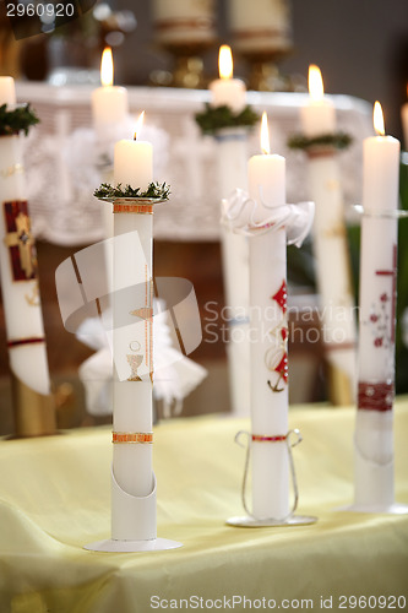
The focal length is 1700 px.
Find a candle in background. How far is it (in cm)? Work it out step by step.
Pixel: (377, 320)
Opposite edges: (374, 508), (377, 103)
Size in pixels = √((377 − 374)² + (508 − 103)²) = 405 px
Real size ≈ 46.9 cm
Distance from the camera = focal length × real size ÷ size in pixels = 1700 × 46.9 ÷ 405 = 196.9 cm
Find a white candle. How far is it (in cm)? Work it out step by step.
Pixel: (273, 342)
Opposite edges: (262, 121), (270, 515)
Size in pixels = √((270 − 262)² + (515 − 121)²) = 394 px
Real size ≈ 43.0 cm
Distance from the camera = focal length × real size ÷ size in pixels = 1700 × 43.0 ÷ 394 = 185.5 cm
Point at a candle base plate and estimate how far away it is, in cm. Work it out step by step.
Pixel: (132, 546)
Opposite edges: (83, 547), (181, 544)
Size in pixels = √((181 − 83)² + (547 − 544)²) = 98 px
Real size ≈ 9.7 cm
Distance from the camera = focal length × real size ÷ size in pixels = 1700 × 9.7 ÷ 98 = 168.3 cm
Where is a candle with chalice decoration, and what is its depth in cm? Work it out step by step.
Pixel: (134, 347)
Opposite edges: (134, 549), (141, 115)
Size in pixels = √((141 − 134)² + (549 − 115)²) = 434 px
Real size ≈ 43.7 cm
Distance from the camera = focal length × real size ÷ size in pixels = 1700 × 43.7 ÷ 434 = 171.2 cm
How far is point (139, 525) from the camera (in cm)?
169.5
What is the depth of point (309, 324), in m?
2.522
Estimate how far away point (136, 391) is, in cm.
170.7
